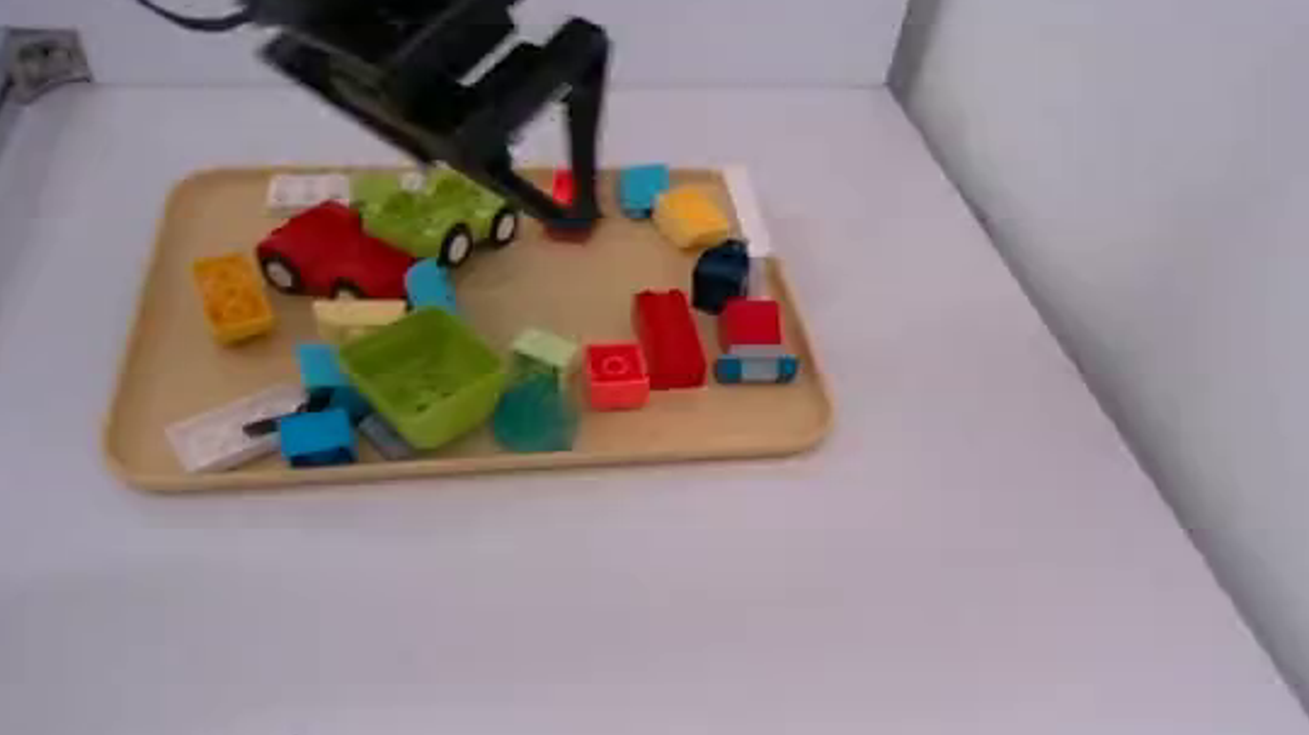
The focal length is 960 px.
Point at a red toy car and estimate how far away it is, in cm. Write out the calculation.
Location: (316, 255)
Edges: (258, 249), (398, 249)
Size in the image = 398 − 258 = 140 px
Real size ≈ 7.8 cm
Distance = focal length × real size / size in the image = 960 × 7.8 / 140 = 53.5 cm
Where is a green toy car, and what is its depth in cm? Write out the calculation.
Location: (442, 214)
Edges: (356, 177), (503, 246)
Size in the image = √((503 − 356)² + (246 − 177)²) = 162 px
Real size ≈ 9.8 cm
Distance = focal length × real size / size in the image = 960 × 9.8 / 162 = 58.1 cm
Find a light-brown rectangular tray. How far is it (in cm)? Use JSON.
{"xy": [558, 287], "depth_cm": 59.6}
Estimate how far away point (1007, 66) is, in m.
0.708
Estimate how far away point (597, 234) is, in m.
0.638
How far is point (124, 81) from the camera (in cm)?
68.3
